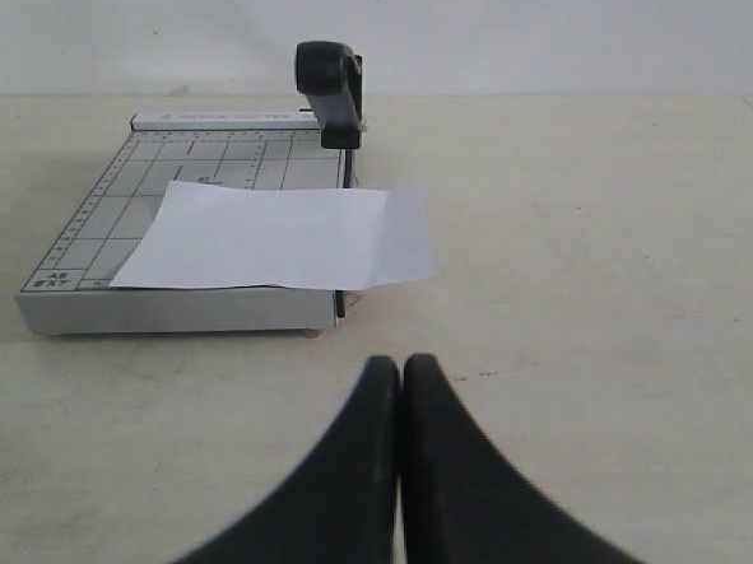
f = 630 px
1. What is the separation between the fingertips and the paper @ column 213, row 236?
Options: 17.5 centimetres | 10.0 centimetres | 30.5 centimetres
30.5 centimetres
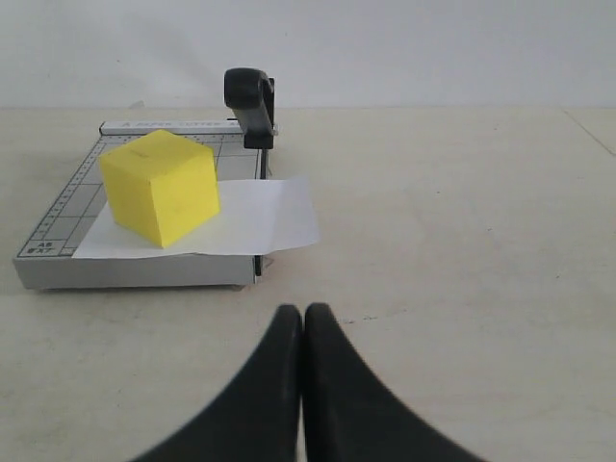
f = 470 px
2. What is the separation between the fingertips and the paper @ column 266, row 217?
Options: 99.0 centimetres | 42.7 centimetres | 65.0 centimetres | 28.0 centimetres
28.0 centimetres
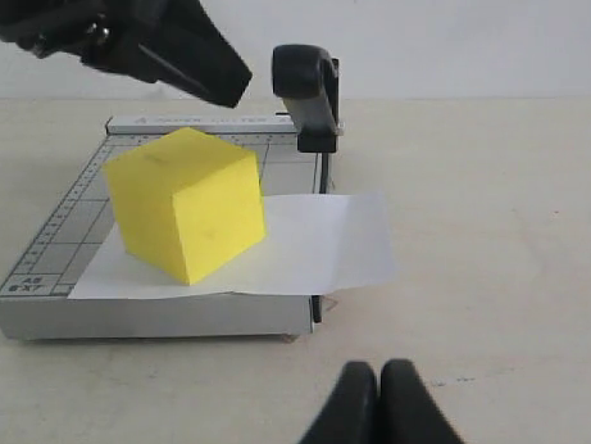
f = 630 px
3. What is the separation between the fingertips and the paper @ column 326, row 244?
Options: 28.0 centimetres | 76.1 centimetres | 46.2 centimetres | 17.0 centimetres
28.0 centimetres
